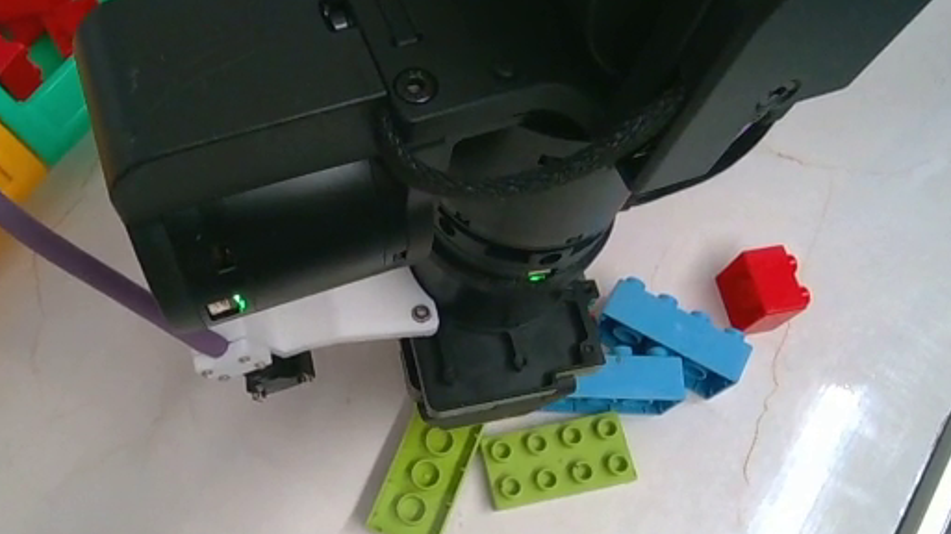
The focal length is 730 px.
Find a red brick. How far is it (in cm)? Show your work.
Position in the image: (760, 284)
Edge pixels: (748, 251), (777, 327)
Span in the image = √((777 - 748)² + (327 - 251)²) = 81 px
True span ≈ 3.8 cm
Depth = focal length · true span / span in the image = 730 · 3.8 / 81 = 34.2 cm
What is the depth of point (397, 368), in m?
0.346
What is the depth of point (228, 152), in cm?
12.3
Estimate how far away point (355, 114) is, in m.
0.124
